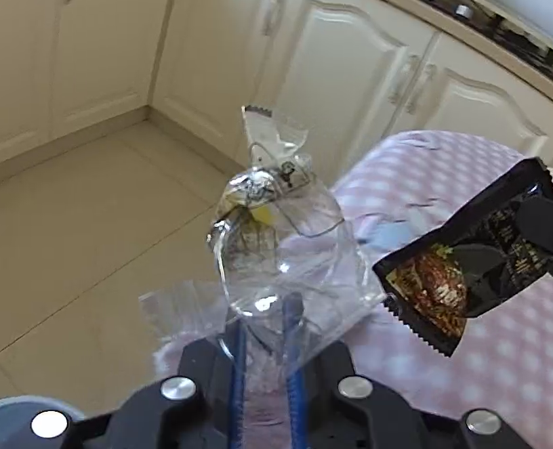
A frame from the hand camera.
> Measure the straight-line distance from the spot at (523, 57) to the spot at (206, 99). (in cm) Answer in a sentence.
The 3D distance between the spot at (523, 57) and the spot at (206, 99) comes to 99.2cm.
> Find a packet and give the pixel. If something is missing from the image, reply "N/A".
(467, 265)
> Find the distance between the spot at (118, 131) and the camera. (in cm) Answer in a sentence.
The camera is separated from the spot at (118, 131) by 141.4cm.
